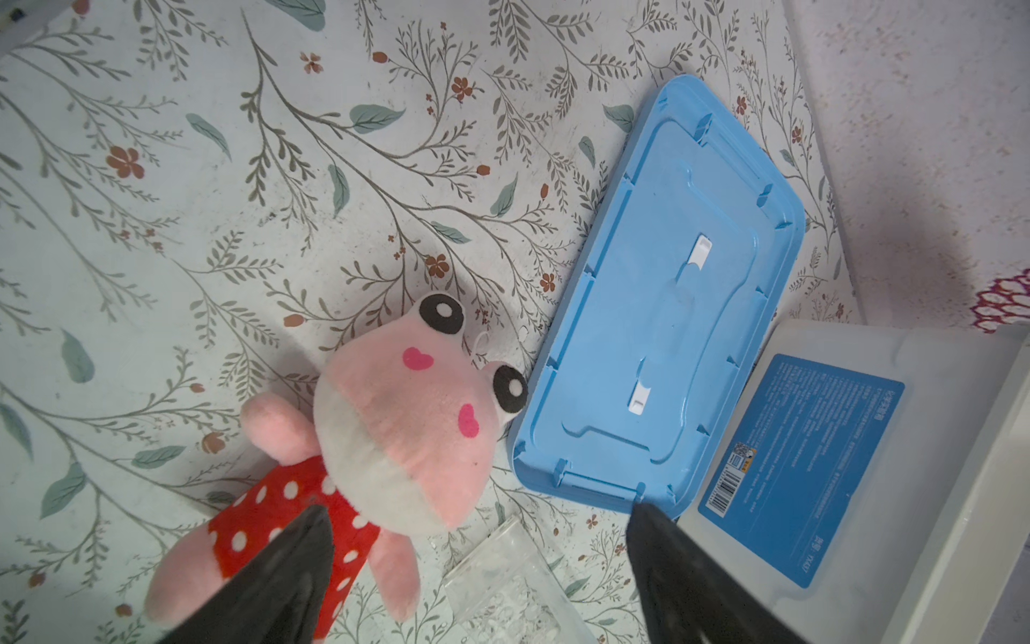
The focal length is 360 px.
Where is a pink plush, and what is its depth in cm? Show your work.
Location: (391, 459)
Endpoints: (241, 426), (440, 531)
Span in the image = √((440 - 241)² + (531 - 426)²) = 225 px
Physical span ≈ 11.3 cm
Distance from the camera = focal length · physical span / span in the image = 360 · 11.3 / 225 = 18.1 cm
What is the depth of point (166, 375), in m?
0.195
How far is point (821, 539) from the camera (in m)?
0.294
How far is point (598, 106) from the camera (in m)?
0.272
